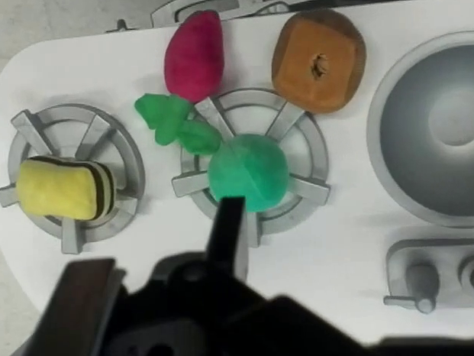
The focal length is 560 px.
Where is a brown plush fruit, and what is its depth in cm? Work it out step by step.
Location: (320, 51)
Edges: (302, 108), (336, 12)
Size in pixels = √((336 - 302)² + (108 - 12)²) = 102 px
Actual size ≈ 8.1 cm
Distance = focal length × actual size / size in pixels = 560 × 8.1 / 102 = 44.5 cm
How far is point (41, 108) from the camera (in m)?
0.52
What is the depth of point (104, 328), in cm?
9.8
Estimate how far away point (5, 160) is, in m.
0.53
